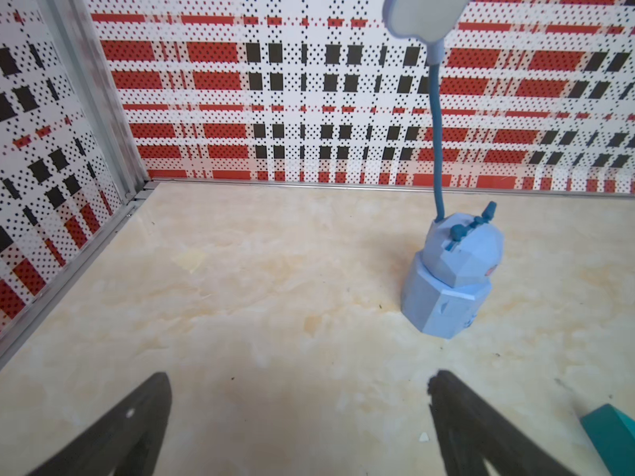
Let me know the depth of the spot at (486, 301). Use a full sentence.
Seen from the camera, the spot at (486, 301) lies at a depth of 11.1 inches.

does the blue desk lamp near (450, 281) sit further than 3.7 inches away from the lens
Yes.

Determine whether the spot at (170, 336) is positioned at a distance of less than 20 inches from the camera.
Yes.

